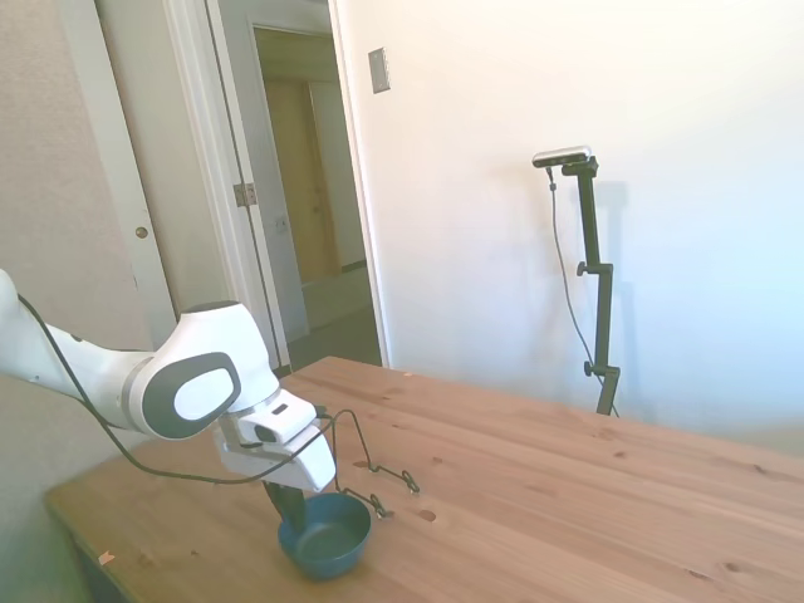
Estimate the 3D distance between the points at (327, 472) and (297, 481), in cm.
4.3
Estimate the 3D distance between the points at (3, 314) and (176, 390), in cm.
16.5
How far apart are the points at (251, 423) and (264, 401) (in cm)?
3.1
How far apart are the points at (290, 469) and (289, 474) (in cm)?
1.0
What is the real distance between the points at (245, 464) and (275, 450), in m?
0.081
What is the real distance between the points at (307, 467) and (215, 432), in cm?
17.9
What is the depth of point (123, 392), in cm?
54.1
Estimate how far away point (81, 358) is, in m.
0.555
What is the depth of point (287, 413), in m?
0.611
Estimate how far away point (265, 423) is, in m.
0.596
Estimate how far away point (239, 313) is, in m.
0.603
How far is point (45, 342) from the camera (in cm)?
52.2
